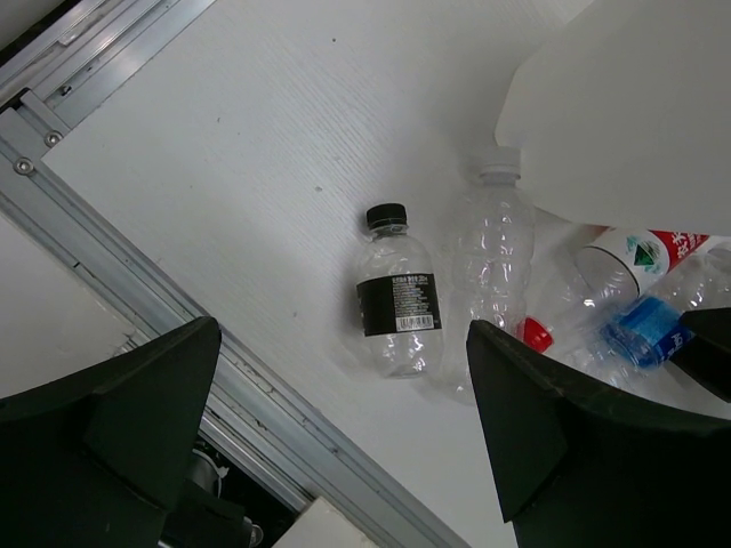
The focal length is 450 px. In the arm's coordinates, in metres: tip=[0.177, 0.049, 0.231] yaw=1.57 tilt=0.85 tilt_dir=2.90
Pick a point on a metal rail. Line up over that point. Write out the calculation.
Metal rail: pixel (171, 308)
Going straight down, the gripper lands at: (280, 281)
Offset right in the image ≈ -0.084 m
Offset up in the image ≈ -0.020 m
Image right, in the arm's axes = (cos(yaw), sin(yaw)) = (cos(1.57), sin(1.57)) = (0.001, 1.000)
Image up, in the arm's axes = (-sin(yaw), cos(yaw)) = (-1.000, 0.001)
Move = offset right * image right + offset up * image up = -0.084 * (0.001, 1.000) + (-0.020) * (-1.000, 0.001) = (0.020, -0.084) m
Target = tip + move = (0.177, 0.049) + (0.020, -0.084) = (0.197, -0.035) m
Length of the move = sqrt(0.020^2 + (-0.084)^2) = 0.086 m
Lined up to begin with (within 0.02 m)? 0.086 >= 0.02, so no
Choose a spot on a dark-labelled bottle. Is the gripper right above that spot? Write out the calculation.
Dark-labelled bottle: pixel (398, 306)
Going straight down, the gripper lands at: (280, 281)
Offset right in the image ≈ 0.079 m
Offset up in the image ≈ -0.015 m
Image right, in the arm's axes = (cos(yaw), sin(yaw)) = (cos(1.57), sin(1.57)) = (0.001, 1.000)
Image up, in the arm's axes = (-sin(yaw), cos(yaw)) = (-1.000, 0.001)
Move = offset right * image right + offset up * image up = 0.079 * (0.001, 1.000) + (-0.015) * (-1.000, 0.001) = (0.015, 0.079) m
Target = tip + move = (0.177, 0.049) + (0.015, 0.079) = (0.192, 0.128) m
Length of the move = sqrt(0.015^2 + 0.079^2) = 0.080 m
Lined up (within 0.02 m)? 0.080 >= 0.02, so no
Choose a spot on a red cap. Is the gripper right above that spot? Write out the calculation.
Red cap: pixel (535, 333)
Going straight down, the gripper lands at: (280, 281)
Offset right in the image ≈ 0.209 m
Offset up in the image ≈ -0.045 m
Image right, in the arm's axes = (cos(yaw), sin(yaw)) = (cos(1.57), sin(1.57)) = (0.001, 1.000)
Image up, in the arm's axes = (-sin(yaw), cos(yaw)) = (-1.000, 0.001)
Move = offset right * image right + offset up * image up = 0.209 * (0.001, 1.000) + (-0.045) * (-1.000, 0.001) = (0.045, 0.209) m
Target = tip + move = (0.177, 0.049) + (0.045, 0.209) = (0.222, 0.258) m
Length of the move = sqrt(0.045^2 + 0.209^2) = 0.214 m
Lined up (within 0.02 m)? 0.214 >= 0.02, so no
